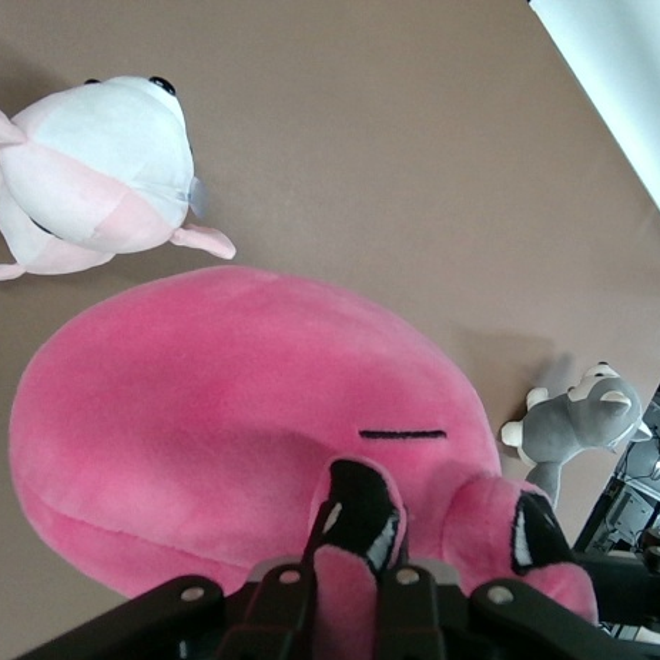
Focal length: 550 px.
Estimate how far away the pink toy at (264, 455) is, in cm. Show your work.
Physical size ~ 18.3 cm
Opposite edges: (37, 355), (593, 600)
Size in pixels = sqrt((593 - 37)**2 + (600 - 355)**2) = 608 px
Distance from the camera = focal length * physical size / size in pixels = 550 * 18.3 / 608 = 16.6 cm
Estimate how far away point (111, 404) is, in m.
0.17
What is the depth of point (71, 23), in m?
0.40
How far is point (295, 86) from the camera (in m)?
0.51
